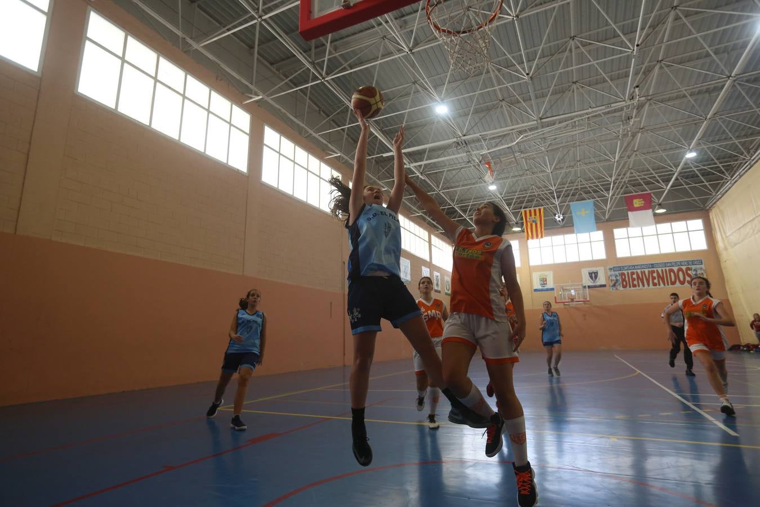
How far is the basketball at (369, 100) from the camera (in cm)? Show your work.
Endpoints: (367, 85), (367, 119)
Actual size ≈ 27.6 cm
Apparent size = 119 - 85 = 34 px
Focal length ≈ 410 px
Distance from the camera = focal length · actual size / apparent size = 410 · 27.6 / 34 = 332.8 cm
